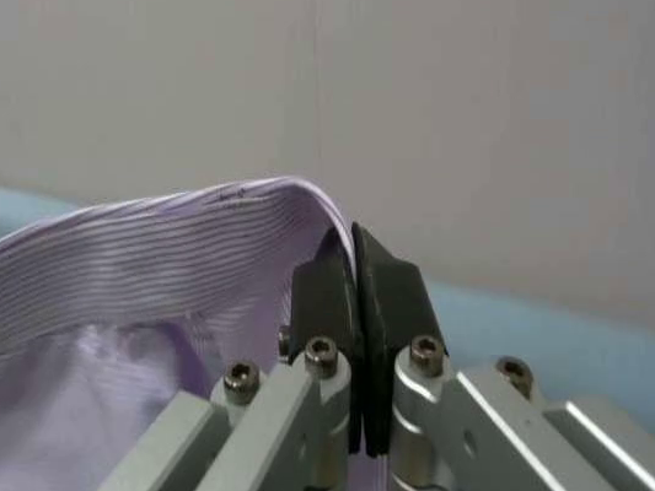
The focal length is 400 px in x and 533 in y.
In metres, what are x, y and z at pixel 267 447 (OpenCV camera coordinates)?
(-0.010, 0.025, 0.066)

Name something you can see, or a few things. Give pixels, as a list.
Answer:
- cloth (129, 269)

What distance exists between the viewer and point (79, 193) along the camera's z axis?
33.85 inches

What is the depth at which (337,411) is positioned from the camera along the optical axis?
0.288ft

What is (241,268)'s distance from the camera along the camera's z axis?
16.1cm

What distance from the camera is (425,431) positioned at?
88 millimetres

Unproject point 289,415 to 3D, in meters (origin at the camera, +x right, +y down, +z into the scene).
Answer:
(-0.007, 0.023, 0.072)

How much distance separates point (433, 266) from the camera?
58.2cm

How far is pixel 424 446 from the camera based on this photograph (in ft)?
0.294

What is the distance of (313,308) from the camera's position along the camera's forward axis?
10.5 centimetres

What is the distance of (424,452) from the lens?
3.55 inches
